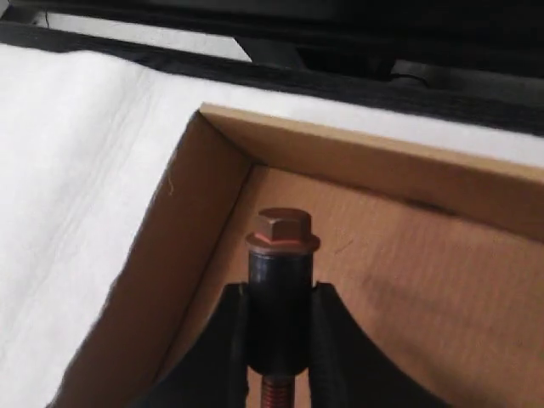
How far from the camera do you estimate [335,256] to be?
0.626 feet

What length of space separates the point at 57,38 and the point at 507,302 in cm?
39.7

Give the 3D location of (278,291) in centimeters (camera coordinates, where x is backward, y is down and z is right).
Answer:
(-10.3, 2.6, 0.1)

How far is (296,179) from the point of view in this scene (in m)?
0.215

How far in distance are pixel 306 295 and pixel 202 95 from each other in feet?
0.581

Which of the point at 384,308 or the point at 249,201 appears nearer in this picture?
the point at 384,308

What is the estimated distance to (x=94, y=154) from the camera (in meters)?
0.291

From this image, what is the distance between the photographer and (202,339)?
0.286 feet

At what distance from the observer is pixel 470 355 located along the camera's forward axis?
0.511ft

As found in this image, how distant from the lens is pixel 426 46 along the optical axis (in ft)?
0.730

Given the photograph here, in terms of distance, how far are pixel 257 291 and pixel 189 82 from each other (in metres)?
0.190

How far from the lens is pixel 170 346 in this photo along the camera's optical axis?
0.203m

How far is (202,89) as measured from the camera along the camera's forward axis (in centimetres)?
25.5

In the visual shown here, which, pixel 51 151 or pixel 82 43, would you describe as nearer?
pixel 51 151

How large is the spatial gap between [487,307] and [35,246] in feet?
0.893

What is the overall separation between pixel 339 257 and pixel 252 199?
57 mm

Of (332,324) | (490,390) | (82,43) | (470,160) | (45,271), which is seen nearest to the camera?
(332,324)

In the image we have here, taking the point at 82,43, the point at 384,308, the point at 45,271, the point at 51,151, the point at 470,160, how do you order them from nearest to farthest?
the point at 470,160 < the point at 384,308 < the point at 45,271 < the point at 51,151 < the point at 82,43

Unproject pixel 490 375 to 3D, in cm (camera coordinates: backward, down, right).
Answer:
(-15.1, 6.8, 7.7)

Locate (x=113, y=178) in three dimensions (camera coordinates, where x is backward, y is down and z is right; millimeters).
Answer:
(-274, -5, -106)

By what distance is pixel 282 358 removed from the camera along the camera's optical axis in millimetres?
104

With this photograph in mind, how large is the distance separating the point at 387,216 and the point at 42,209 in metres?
0.239

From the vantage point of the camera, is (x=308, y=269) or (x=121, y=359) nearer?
(x=308, y=269)
